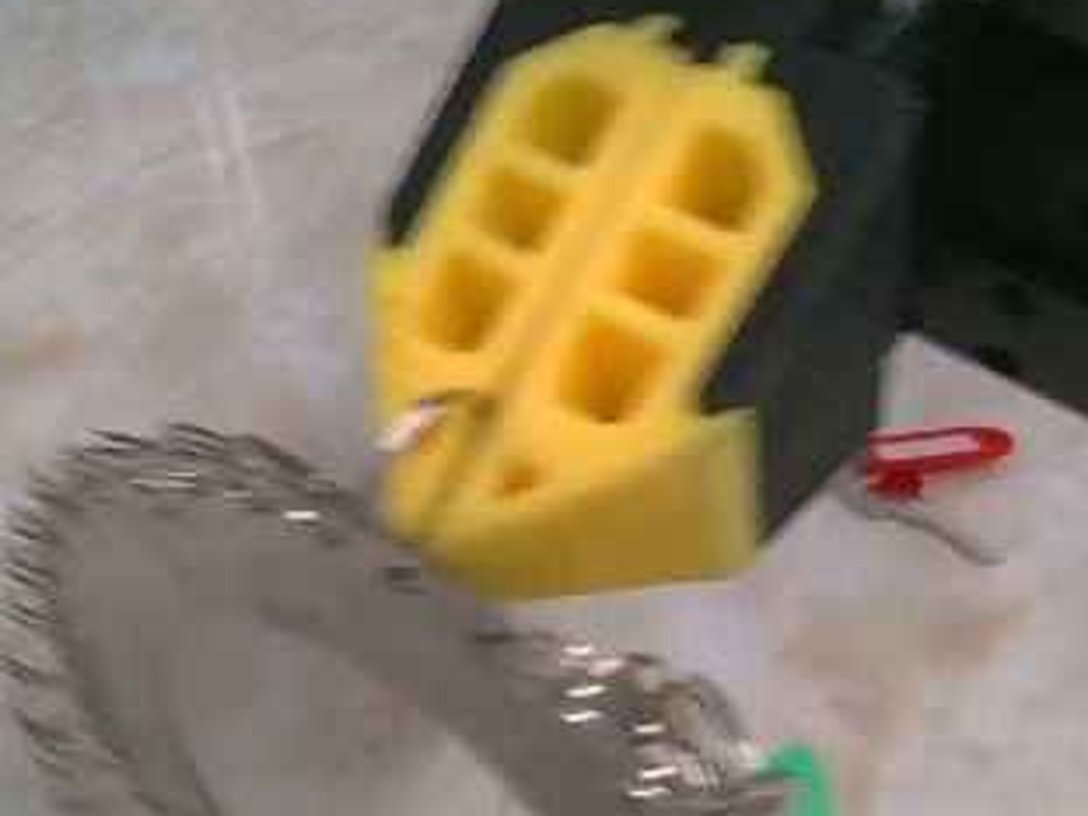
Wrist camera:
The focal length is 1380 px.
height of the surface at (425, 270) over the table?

20.4 cm

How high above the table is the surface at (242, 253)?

0.0 cm

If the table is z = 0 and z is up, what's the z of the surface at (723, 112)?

22.0 cm

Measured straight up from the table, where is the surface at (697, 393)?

20.2 cm

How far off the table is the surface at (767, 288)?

20.9 cm

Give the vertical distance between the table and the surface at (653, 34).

22.4 cm

